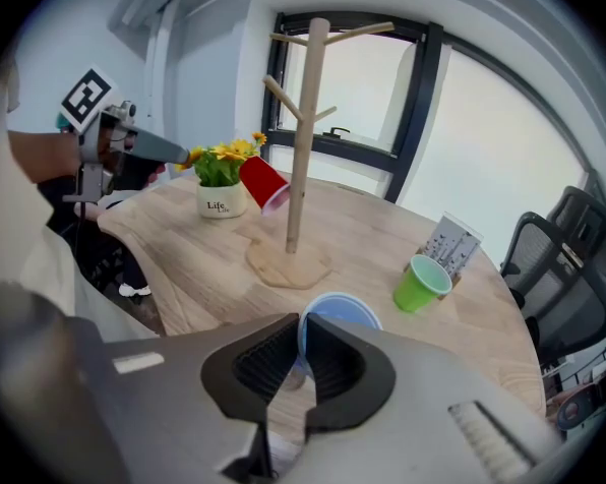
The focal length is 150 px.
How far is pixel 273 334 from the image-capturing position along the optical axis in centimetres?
7.8

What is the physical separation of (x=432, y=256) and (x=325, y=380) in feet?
0.995

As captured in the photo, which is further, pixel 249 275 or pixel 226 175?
pixel 226 175

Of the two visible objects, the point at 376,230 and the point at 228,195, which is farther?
the point at 376,230

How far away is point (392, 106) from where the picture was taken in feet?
2.029

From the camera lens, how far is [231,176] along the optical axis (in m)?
0.308

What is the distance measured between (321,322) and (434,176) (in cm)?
107.4

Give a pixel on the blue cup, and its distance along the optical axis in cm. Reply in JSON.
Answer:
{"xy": [339, 311], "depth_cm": 13.0}

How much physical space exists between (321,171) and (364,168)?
0.285 m

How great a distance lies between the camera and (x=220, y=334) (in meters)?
0.067

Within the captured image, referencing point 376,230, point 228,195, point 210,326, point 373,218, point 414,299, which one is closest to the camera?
point 210,326

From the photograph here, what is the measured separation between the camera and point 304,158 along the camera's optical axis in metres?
0.175

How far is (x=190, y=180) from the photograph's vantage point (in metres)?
0.527

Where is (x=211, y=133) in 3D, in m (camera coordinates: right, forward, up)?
(-0.586, 0.774, 0.692)

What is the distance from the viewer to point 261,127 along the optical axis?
0.885 meters

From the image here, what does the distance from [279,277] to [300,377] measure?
14.0 centimetres

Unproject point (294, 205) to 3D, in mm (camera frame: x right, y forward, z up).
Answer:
(-12, 217, 52)

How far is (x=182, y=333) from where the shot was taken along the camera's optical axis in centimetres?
14.9
